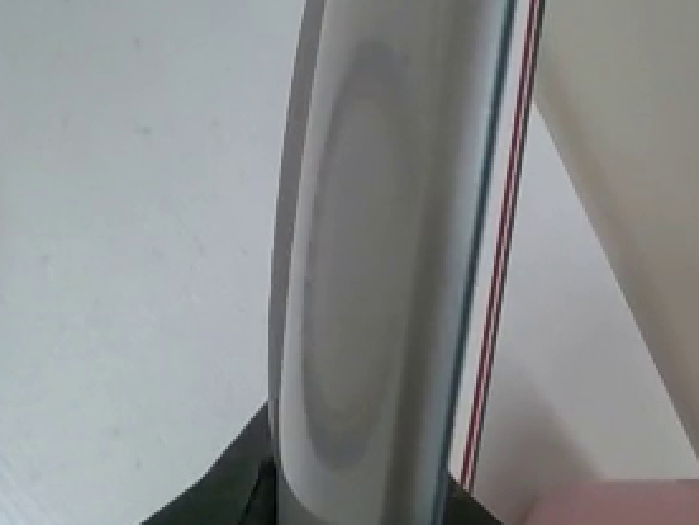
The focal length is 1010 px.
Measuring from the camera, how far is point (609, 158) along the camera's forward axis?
577 millimetres

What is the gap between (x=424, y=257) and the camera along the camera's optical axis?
77 mm

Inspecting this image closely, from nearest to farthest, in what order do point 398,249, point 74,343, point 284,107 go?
point 398,249, point 74,343, point 284,107

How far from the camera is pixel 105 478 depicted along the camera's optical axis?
0.364m

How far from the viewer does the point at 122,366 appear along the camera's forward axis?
373 mm

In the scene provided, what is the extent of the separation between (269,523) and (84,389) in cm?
27.9

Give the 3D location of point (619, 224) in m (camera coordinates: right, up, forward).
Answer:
(0.163, 0.023, 0.600)

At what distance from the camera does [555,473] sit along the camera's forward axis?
1.804 ft

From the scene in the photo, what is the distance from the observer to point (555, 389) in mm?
557

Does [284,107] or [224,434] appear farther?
[284,107]

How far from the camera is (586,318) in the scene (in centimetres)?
58.3

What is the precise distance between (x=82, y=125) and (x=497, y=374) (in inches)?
10.10

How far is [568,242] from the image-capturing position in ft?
1.893

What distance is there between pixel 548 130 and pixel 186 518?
1.686 ft

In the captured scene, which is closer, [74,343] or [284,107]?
[74,343]

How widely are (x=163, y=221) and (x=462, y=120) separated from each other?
325 millimetres

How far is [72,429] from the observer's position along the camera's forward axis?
357 mm

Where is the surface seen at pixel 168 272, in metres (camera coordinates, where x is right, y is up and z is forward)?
(-0.070, -0.004, 0.391)

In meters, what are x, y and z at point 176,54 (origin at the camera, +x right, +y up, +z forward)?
(-0.069, 0.082, 0.401)

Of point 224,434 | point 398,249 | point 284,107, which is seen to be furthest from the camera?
point 284,107

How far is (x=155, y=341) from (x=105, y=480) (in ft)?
0.180

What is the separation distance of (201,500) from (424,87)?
0.049 metres

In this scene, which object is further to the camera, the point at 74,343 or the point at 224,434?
the point at 224,434
